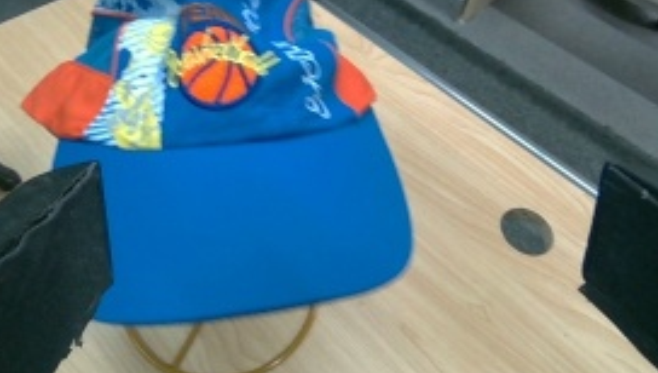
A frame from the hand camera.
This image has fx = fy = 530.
- Estimate the distance between the camera and the spot at [569, 342]. Roughly is fine.
- 45 centimeters
- Give me the depth of the spot at [576, 219]. Roughly is fine.
- 52 centimeters
- Okay, the spot at [422, 64] versus the spot at [264, 267]: which one's closer to the camera?
- The spot at [264, 267]
